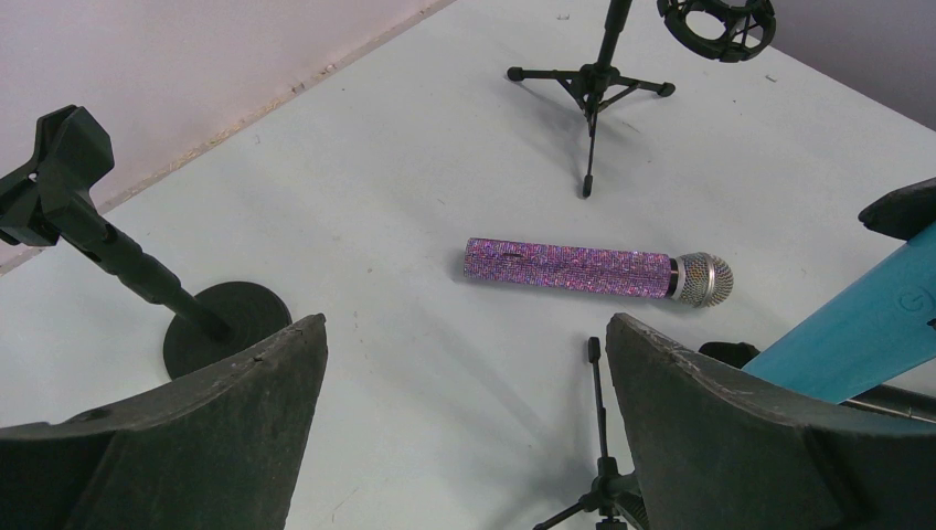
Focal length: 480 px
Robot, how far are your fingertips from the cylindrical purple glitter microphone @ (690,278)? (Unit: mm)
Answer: 323
